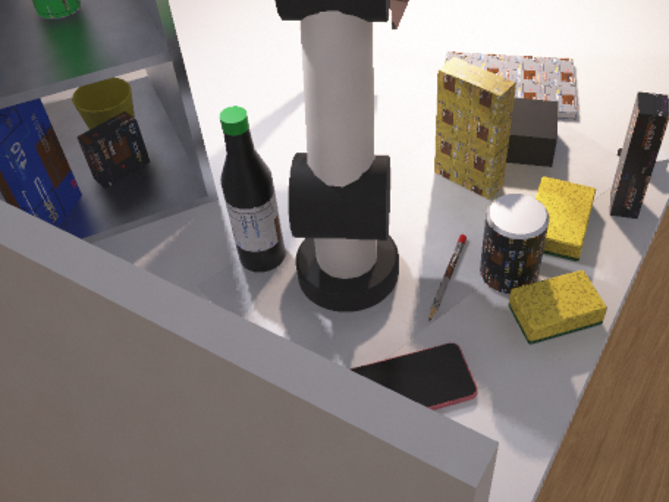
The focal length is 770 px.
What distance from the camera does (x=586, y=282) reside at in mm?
901

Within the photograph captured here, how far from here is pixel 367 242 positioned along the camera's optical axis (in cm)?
89.6

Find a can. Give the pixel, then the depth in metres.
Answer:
(512,241), 0.862 metres

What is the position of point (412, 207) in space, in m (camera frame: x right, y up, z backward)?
(0.109, 0.060, -1.049)

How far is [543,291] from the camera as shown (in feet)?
2.943

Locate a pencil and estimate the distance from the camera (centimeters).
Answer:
(446, 276), 95.3 centimeters

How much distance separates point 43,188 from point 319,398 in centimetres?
80.4

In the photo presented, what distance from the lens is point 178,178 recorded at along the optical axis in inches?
43.35

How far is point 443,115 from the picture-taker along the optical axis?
1004mm

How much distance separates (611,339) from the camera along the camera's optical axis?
1.965m

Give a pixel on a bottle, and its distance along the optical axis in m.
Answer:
(250,195), 0.890 m

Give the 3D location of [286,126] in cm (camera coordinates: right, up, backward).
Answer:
(-7.2, 19.1, -118.3)

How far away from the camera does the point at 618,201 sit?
39.04 inches

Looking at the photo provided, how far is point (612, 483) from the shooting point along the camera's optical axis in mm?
1711
